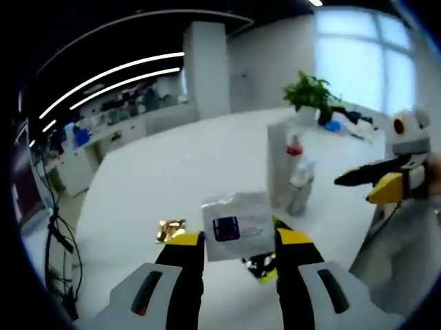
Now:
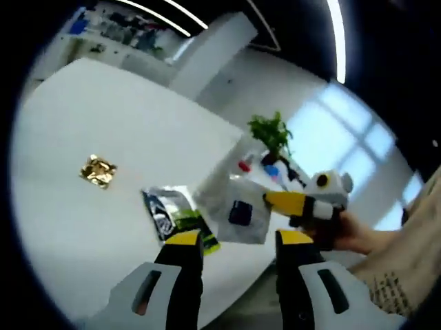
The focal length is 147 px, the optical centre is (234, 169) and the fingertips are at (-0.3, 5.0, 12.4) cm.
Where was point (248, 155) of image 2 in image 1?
[290, 136]
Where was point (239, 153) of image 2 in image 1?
[280, 141]
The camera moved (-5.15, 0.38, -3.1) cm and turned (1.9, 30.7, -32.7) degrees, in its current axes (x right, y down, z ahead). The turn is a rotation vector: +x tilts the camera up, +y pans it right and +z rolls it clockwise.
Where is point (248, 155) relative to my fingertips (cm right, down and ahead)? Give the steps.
In image 1: (290, 136)
Lens distortion: too large to triangulate
Estimated depth ≈ 31.7 cm
Right of the camera = (x - centre x) * depth / focal length = (248 - 234) * 31.7 / 147 = 3.0 cm
Down from the camera = (y - centre y) * depth / focal length = (155 - 169) * 31.7 / 147 = -3.0 cm
Offset = (right, down, depth) - fingertips = (3.0, -3.0, 31.7) - (-0.3, 5.0, 12.4) = (3.3, -8.0, 19.3) cm
Between the fingers? no
